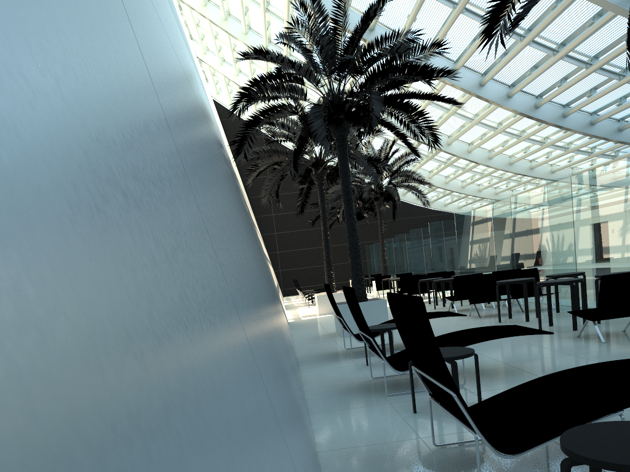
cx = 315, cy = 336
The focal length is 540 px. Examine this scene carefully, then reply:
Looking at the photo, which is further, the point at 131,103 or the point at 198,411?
the point at 131,103

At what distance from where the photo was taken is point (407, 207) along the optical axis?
1405 inches

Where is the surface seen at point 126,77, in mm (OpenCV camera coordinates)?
(-436, -599, 1241)

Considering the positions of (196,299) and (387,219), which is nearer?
(196,299)

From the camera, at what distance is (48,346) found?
39cm

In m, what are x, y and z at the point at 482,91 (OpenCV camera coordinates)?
(5.23, -7.67, 16.81)

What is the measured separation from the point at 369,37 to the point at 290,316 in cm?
899

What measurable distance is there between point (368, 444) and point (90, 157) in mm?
3627

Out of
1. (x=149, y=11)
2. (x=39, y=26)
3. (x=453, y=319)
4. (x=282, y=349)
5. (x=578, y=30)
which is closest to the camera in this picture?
(x=39, y=26)

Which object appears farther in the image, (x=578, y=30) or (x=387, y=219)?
(x=387, y=219)

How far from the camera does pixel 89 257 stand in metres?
0.55

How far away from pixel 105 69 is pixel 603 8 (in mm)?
14759

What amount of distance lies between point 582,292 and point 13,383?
9372 mm

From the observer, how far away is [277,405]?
2.12m

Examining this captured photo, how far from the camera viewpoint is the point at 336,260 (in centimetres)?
3574

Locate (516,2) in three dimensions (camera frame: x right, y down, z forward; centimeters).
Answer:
(465, -770, 1237)

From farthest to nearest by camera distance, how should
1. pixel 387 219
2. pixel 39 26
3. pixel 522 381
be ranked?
pixel 387 219 → pixel 522 381 → pixel 39 26

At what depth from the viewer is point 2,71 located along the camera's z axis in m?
0.50

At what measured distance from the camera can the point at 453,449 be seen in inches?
148

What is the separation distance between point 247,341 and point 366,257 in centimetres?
3460

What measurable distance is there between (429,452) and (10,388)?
3.67 m

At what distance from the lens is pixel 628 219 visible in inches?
361

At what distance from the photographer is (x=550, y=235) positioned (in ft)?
35.6
